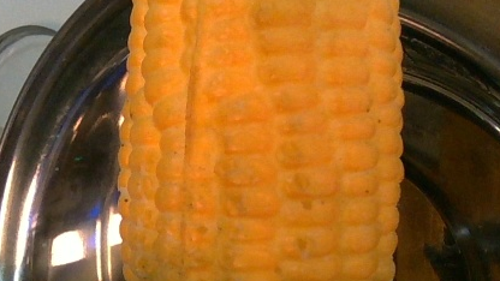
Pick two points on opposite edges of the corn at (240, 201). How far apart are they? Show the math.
Real span ≈ 4.1 cm
Edge pixels: (121, 201), (397, 201)
Span in the image = 397 - 121 = 276 px
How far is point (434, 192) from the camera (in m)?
0.18
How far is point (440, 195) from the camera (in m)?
0.18
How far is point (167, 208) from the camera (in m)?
0.07
